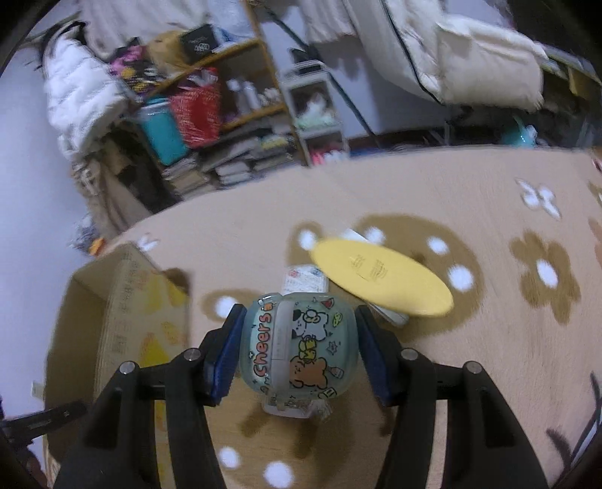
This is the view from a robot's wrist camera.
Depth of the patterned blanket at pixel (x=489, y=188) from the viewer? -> ~0.239 metres
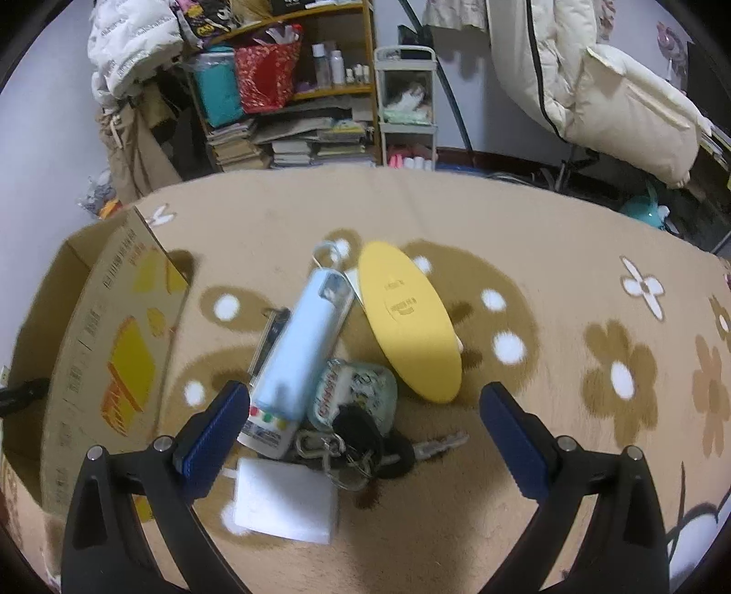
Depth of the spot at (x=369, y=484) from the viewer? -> ~0.151 metres
